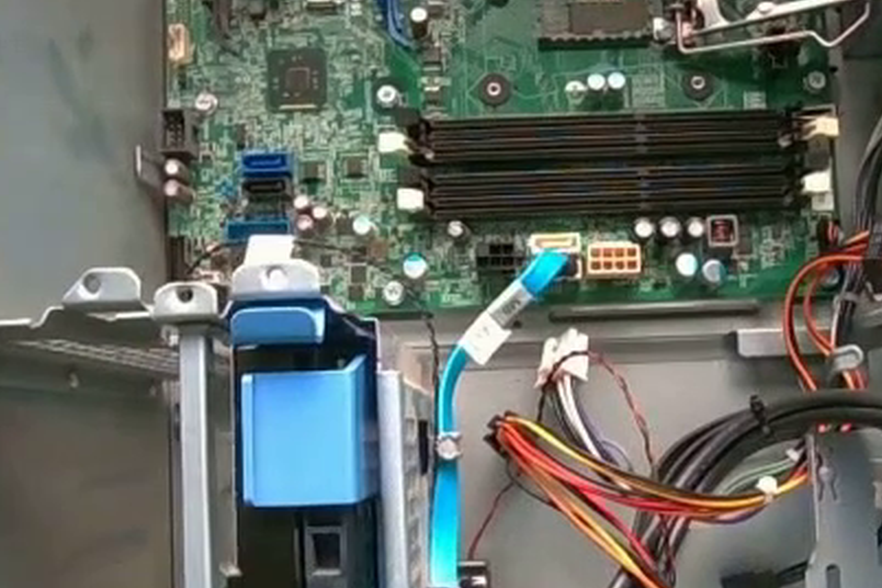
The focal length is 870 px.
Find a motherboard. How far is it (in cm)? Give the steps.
Position in the image: (431, 80)
Endpoints: (170, 78), (828, 78)
Apparent span = 828 − 170 = 658 px
Physical span ≈ 24.2 cm
Distance from the camera = focal length × physical span ÷ apparent span = 870 × 24.2 ÷ 658 = 32.0 cm
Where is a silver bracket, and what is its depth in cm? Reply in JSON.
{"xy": [703, 29], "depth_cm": 31.2}
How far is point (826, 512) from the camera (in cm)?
26.9
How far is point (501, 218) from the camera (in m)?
0.313
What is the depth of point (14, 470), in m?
0.217
